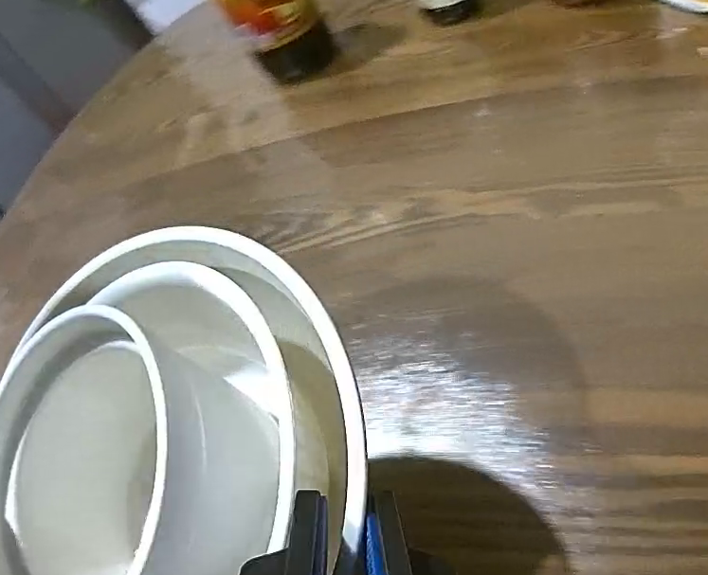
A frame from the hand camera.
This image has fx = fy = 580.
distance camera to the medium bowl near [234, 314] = 5.5 in
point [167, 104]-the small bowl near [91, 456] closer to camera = the small bowl near [91, 456]
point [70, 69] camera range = 46.0 in
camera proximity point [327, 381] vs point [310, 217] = point [327, 381]
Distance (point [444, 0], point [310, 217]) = 7.5 in
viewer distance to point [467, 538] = 7.7 in
